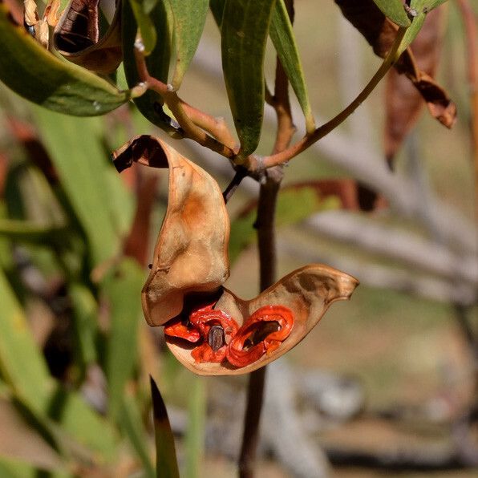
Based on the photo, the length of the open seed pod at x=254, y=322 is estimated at 3 centimeters.
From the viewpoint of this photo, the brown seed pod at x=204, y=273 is 19 centimeters away.
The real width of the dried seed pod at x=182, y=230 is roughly 1 centimeter.
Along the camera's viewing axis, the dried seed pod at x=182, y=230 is 18 centimeters out.
